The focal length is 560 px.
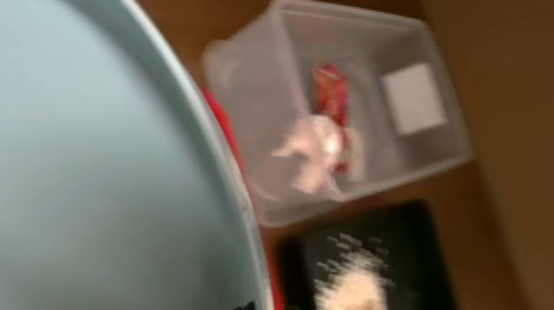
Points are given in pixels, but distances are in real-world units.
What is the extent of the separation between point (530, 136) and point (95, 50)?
922 millimetres

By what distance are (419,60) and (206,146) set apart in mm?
647

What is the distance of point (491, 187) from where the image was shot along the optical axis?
3.136 feet

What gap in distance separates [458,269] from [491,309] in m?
0.10

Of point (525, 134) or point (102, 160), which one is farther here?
point (525, 134)

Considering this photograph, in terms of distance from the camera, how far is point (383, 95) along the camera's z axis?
0.73 metres

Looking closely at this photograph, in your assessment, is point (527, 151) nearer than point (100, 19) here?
No

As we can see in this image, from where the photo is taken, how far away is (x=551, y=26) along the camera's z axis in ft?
2.82

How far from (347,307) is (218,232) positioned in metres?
0.51

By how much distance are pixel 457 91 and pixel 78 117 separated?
94.8 centimetres

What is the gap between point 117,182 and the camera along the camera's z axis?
96 mm

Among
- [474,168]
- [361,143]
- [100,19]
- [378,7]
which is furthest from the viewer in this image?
[474,168]

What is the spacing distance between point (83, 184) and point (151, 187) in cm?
1.3

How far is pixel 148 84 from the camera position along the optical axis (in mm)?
94

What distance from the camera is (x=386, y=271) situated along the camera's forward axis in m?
0.65

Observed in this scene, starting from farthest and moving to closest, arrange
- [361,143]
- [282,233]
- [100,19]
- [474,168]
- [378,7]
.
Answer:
[474,168]
[378,7]
[361,143]
[282,233]
[100,19]

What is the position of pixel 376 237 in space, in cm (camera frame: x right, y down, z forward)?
(11.5, 9.5, 65.4)

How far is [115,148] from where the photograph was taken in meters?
0.10

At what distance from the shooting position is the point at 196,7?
0.54 metres

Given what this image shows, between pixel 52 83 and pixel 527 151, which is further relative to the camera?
pixel 527 151

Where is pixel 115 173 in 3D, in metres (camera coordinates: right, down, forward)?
(-0.028, 0.003, 0.096)

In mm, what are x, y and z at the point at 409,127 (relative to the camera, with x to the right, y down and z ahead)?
(168, -36, 714)

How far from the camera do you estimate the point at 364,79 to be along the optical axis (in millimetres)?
717
